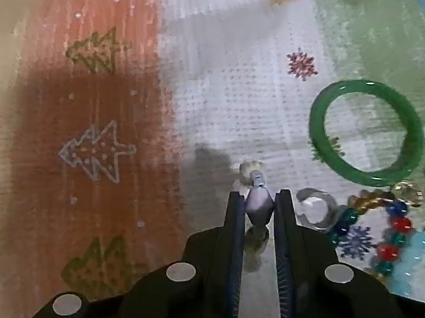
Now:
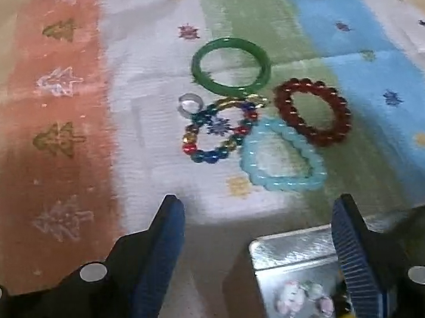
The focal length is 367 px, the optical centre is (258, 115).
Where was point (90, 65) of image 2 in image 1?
[147, 122]
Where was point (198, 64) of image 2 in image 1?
[321, 122]
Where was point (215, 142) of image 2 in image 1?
hidden
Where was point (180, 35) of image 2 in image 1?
[290, 69]
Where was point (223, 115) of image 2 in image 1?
[362, 221]
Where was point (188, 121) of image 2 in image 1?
hidden
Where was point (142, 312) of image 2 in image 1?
on the gripper
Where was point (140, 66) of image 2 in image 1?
[232, 129]
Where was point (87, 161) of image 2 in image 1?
hidden
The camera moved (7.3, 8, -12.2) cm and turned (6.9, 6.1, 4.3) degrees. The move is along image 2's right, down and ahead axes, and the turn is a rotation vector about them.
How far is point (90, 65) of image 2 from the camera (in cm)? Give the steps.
Same point in image 1: (147, 122)
Lens distortion: too large to triangulate
Depth by eye ≈ 31.3 cm
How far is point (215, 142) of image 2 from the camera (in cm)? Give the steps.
Same point in image 1: hidden, so can't triangulate
Depth by eye ≈ 29.2 cm
